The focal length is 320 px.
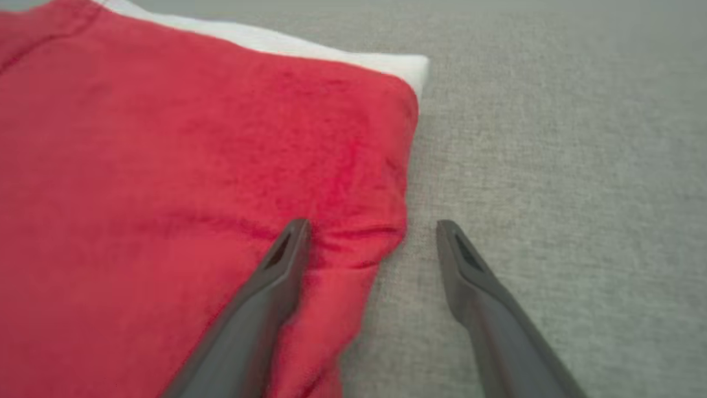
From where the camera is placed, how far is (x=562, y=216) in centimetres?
10.4

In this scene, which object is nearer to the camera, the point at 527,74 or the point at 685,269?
the point at 685,269

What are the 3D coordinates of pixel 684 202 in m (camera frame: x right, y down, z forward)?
(0.112, 0.001, 0.102)

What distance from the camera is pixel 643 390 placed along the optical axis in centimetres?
7.4

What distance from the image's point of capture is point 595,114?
0.432 ft

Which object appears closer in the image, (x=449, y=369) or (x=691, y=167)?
(x=449, y=369)

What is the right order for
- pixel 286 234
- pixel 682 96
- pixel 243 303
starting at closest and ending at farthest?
pixel 243 303 → pixel 286 234 → pixel 682 96

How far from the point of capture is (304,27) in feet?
0.702

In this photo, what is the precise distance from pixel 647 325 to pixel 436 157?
81mm

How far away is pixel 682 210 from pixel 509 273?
6.5cm

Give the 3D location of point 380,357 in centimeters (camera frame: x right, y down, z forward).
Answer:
(0.7, 4.3, 8.7)

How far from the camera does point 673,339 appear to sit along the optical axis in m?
0.080

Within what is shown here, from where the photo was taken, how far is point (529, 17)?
0.195m

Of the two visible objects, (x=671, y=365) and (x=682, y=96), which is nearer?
(x=671, y=365)

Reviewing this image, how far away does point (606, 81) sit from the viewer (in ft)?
0.475

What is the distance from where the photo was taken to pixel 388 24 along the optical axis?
0.673 feet

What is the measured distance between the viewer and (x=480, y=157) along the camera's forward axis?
0.123 metres

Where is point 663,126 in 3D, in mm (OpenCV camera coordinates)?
(126, -29, 124)

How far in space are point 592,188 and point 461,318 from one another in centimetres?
7.0

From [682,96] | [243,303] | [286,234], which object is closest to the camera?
[243,303]

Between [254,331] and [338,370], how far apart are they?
2.9cm

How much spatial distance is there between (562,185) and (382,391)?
91 mm
